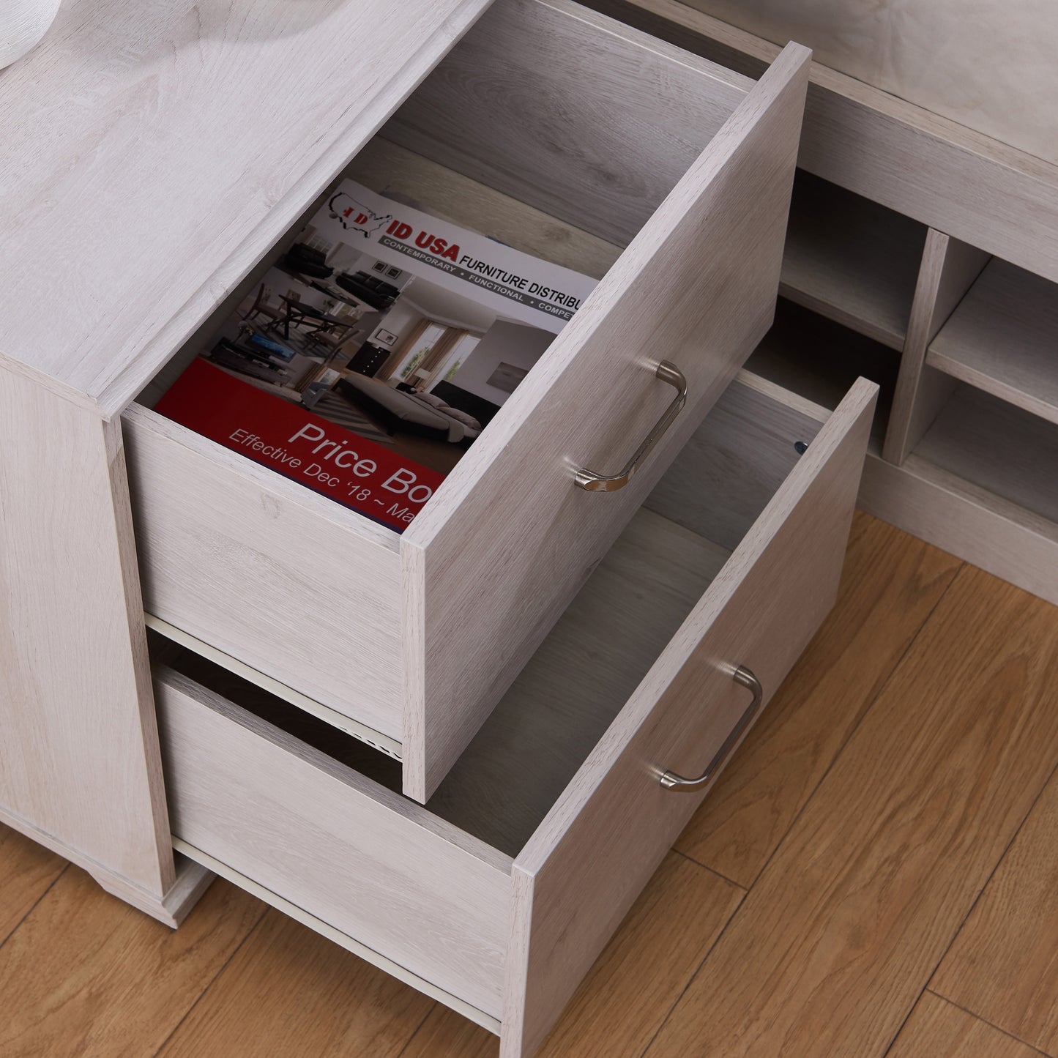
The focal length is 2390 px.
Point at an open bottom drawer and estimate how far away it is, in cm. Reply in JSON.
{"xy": [547, 735], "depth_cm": 164.4}
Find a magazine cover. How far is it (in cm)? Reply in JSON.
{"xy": [375, 351], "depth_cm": 153.5}
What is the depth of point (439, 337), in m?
1.550
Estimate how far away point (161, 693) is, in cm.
148.8
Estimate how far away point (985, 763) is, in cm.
179.4
